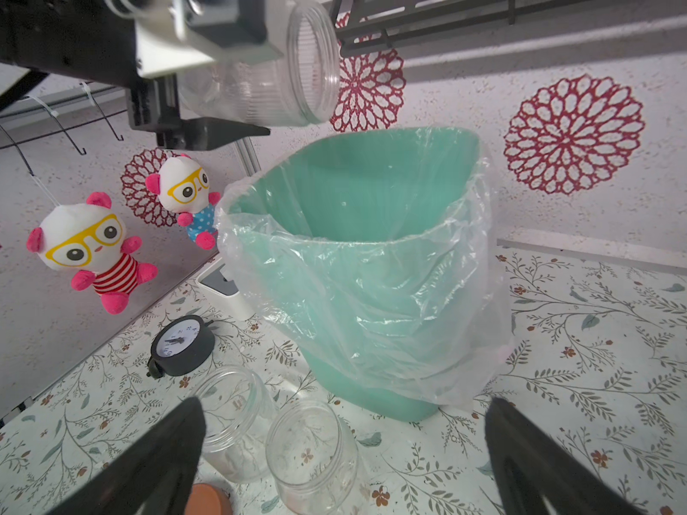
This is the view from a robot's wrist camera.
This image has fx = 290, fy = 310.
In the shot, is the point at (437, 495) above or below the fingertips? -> below
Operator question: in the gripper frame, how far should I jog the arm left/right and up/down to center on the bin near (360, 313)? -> right by 9 mm, down by 36 mm
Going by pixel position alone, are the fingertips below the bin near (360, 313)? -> yes
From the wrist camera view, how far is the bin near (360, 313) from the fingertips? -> roughly 105 mm
